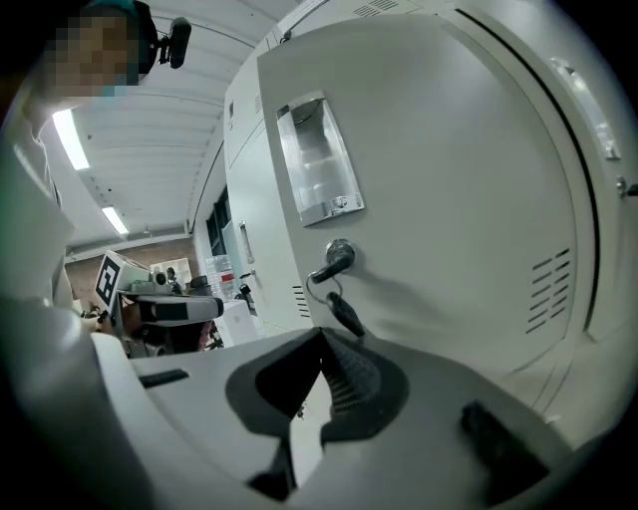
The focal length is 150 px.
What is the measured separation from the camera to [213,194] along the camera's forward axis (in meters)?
2.49

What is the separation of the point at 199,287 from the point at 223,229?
118.8 centimetres

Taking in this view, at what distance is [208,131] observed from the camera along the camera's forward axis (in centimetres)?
140.2

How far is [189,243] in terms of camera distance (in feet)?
11.70

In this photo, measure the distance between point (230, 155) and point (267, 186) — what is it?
0.25 meters

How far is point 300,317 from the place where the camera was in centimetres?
26.9

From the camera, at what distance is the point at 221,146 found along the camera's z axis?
1536 mm

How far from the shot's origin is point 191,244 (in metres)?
3.60

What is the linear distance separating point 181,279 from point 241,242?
4.57m

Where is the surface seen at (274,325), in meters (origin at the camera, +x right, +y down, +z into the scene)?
(-0.111, 0.180, 0.344)

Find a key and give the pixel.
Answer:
[343, 314]

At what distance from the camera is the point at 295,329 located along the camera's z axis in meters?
0.29

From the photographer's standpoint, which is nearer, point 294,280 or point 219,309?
point 219,309

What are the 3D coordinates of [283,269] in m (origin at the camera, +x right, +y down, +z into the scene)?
(-0.066, 0.031, 0.273)

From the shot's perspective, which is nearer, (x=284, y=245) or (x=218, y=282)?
(x=284, y=245)

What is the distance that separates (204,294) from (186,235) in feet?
8.59

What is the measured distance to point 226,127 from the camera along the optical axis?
37.3cm

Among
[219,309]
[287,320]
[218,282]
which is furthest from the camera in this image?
[218,282]
